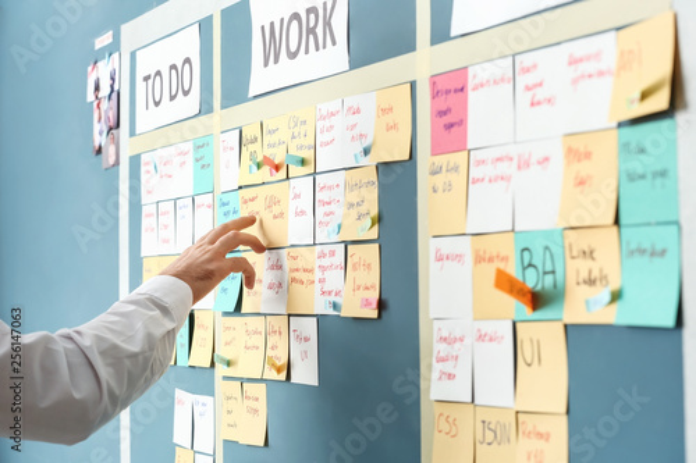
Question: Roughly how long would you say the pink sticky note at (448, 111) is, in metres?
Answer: 0.072 m

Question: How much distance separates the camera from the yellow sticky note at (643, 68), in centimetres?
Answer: 83.3 cm

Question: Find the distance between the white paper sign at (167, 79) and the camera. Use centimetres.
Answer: 132.0 cm

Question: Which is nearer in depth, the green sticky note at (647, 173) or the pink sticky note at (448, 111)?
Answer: the green sticky note

